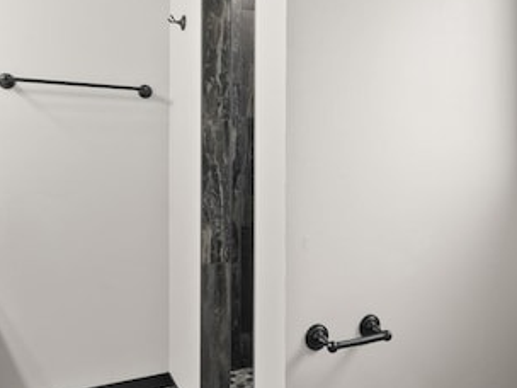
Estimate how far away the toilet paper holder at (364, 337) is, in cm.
128.9
